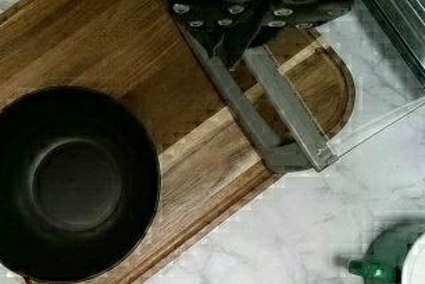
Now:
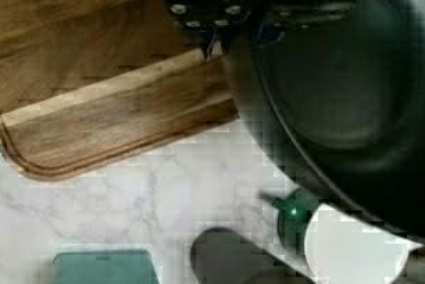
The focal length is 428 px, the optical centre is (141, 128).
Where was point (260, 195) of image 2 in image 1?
[333, 261]
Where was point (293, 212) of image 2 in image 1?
[379, 274]
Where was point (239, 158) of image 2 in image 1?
[293, 225]
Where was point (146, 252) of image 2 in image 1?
out of view
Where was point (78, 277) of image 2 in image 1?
out of view
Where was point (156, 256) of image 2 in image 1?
out of view
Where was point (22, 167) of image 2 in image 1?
out of view
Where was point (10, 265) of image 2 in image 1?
out of view
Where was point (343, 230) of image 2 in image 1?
out of view
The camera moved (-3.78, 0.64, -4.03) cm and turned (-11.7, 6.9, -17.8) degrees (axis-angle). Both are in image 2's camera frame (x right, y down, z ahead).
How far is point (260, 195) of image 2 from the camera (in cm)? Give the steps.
Match in image 1: (333, 261)
Lens distortion: small
With the camera's turn undone = (333, 261) rotated by (11.7, -6.9, 17.8) degrees = (235, 207)
Parallax in x = 235 − 260 = -25 px
Pixels from centre = 235 − 141 = 94 px
Depth = (focal length × move right − pixels from centre × move ahead) / parallax = (428 × (-3.78) − 94 × (-4.03)) / (-25) = (-1617.84 − (-378.82)) / (-25) = -1239.02 / (-25) = 49.6 cm
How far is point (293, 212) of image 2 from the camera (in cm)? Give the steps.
Match in image 1: (379, 274)
Lens distortion: small
With the camera's turn undone = (379, 274) rotated by (11.7, -6.9, 17.8) degrees = (268, 228)
Parallax in x = 268 − 293 = -25 px
Pixels from centre = 268 − 141 = 127 px
Depth = (focal length × move right − pixels from centre × move ahead) / parallax = (428 × (-3.78) − 127 × (-4.03)) / (-25) = (-1617.84 − (-511.81)) / (-25) = -1106.03 / (-25) = 44.2 cm
